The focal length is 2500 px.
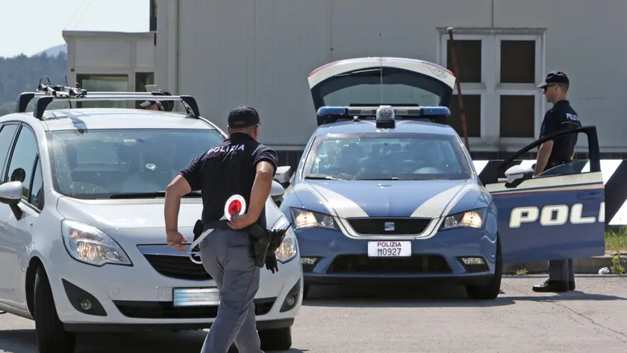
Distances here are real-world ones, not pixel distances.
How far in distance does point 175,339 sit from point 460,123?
782 inches

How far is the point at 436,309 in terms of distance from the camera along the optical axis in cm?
2042

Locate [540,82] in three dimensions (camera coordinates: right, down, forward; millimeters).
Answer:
(3355, -1387, 37062)

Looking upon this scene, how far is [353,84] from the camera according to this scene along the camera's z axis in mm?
28297

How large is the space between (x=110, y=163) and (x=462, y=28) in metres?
20.0

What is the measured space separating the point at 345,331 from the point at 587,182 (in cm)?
564

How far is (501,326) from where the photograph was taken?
18.4 m

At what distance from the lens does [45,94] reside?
18.7 metres

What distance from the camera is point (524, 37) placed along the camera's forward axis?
37.1m

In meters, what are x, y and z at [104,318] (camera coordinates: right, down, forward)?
(-1.25, 0.84, 14.91)

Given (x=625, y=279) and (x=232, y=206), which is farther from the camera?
(x=625, y=279)

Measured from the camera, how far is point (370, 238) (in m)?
21.0

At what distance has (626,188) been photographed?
90.6 ft

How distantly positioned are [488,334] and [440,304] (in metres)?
3.78

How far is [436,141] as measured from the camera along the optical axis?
78.5 feet

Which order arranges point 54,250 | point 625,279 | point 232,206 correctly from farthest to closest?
point 625,279, point 54,250, point 232,206

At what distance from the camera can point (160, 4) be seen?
36.9 m

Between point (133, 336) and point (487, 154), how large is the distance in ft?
63.9

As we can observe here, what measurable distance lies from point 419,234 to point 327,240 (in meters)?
0.79

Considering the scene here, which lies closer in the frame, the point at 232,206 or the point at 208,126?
the point at 232,206

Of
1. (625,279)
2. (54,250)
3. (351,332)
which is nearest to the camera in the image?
(54,250)

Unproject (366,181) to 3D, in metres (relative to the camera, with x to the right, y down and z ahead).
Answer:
(0.48, 0.04, 22.73)
